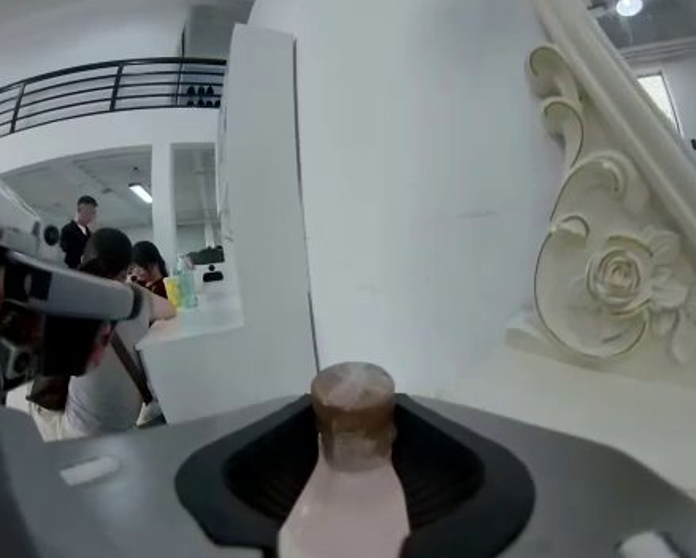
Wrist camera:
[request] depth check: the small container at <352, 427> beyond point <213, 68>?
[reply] no
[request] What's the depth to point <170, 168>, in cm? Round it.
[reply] 208 cm
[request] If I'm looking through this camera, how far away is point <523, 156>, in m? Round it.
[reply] 0.22 m
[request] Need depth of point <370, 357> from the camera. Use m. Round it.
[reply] 0.59 m
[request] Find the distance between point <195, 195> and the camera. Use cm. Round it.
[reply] 344 cm
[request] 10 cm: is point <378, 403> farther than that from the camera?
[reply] no
